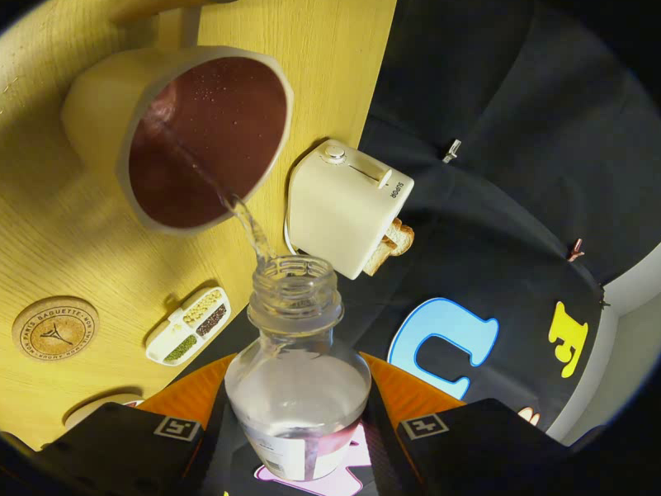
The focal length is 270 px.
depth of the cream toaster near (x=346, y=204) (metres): 0.34
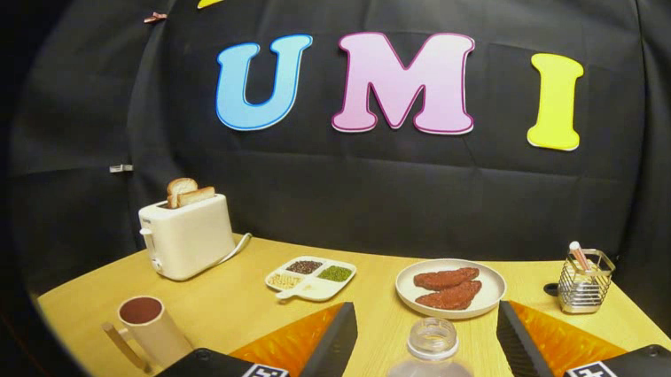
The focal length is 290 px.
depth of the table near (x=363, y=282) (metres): 0.54
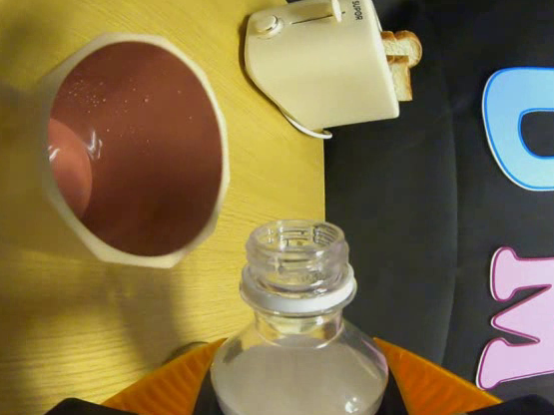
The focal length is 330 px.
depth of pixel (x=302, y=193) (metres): 0.52
